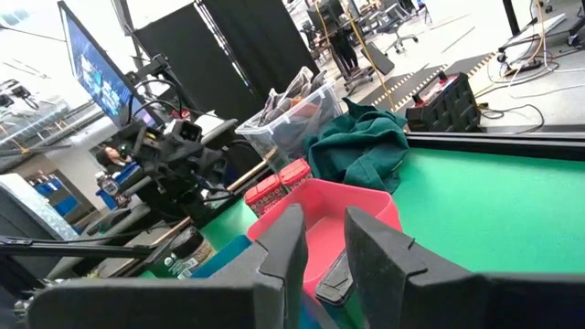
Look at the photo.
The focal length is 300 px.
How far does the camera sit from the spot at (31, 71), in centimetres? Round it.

392

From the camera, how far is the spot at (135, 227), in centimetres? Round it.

109

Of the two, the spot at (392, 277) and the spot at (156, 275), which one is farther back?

spot at (156, 275)

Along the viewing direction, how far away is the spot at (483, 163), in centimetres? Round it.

37

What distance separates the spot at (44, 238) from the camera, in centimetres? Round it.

267

